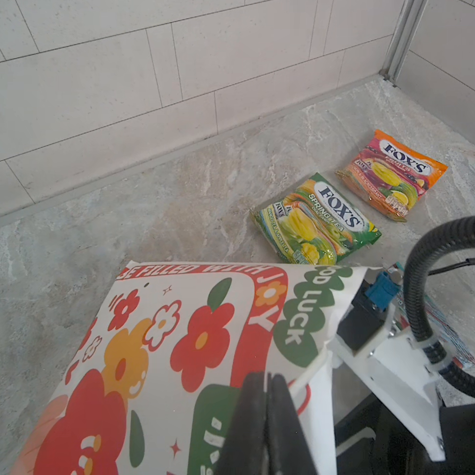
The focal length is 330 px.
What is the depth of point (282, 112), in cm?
66.8
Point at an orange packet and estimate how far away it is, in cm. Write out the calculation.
Location: (390, 174)
Opposite edges: (363, 149), (421, 196)
Size in pixels = √((421 − 363)² + (196 − 149)²) = 75 px
Actual size ≈ 11.7 cm
Distance = focal length × actual size ÷ size in pixels = 330 × 11.7 ÷ 75 = 51.5 cm
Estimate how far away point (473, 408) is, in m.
0.177
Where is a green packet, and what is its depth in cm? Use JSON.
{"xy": [315, 227], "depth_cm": 46.1}
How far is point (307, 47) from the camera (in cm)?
63.6
